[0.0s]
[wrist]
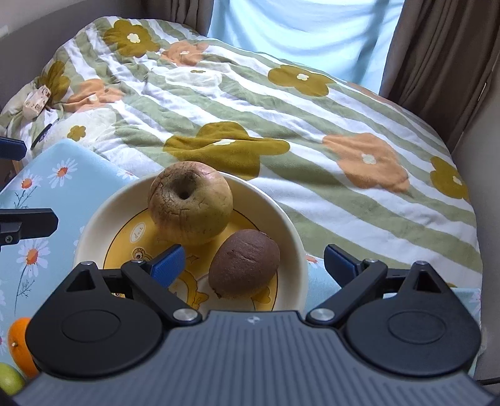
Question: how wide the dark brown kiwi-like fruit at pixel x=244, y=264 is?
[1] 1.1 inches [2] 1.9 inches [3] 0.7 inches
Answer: [2]

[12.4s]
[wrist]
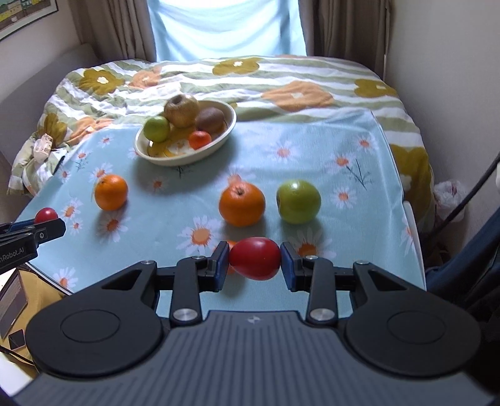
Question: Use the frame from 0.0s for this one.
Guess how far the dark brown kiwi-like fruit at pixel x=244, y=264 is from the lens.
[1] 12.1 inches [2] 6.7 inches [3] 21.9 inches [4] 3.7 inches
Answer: [2]

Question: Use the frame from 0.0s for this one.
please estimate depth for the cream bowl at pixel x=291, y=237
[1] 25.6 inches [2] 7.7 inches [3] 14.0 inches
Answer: [2]

